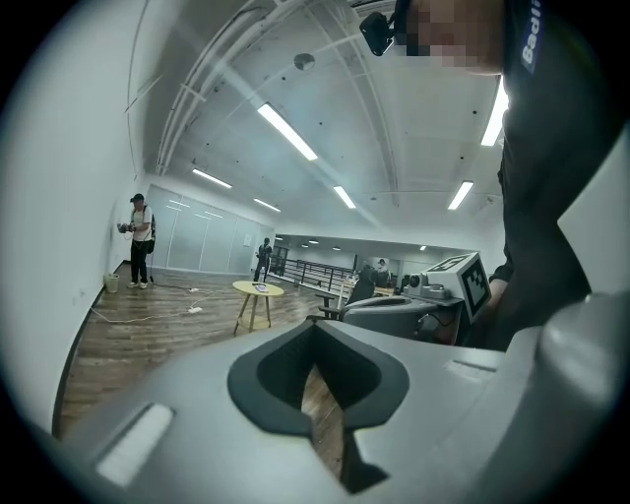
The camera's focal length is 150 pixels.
Operator: How far does the spot at [445, 179] sit from the spot at [174, 253]? (Unit: m) Answer in JSON.
Robot: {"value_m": 7.33}
Operator: How far does the spot at [394, 159] sit from the spot at [271, 306]? (Unit: m) Answer in JSON.
Robot: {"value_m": 3.95}
Operator: How far does the spot at [227, 197] sit from the spot at [329, 130]? (Unit: m) Answer in JSON.
Robot: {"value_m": 4.07}
Operator: What distance separates the spot at [271, 306] from the camera? (Unit: m) Answer in JSON.
Robot: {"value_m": 2.95}
Operator: What's nearer the camera in this picture, the spot at [183, 261] or the spot at [445, 179]? Answer in JSON.
Robot: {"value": "spot at [445, 179]"}
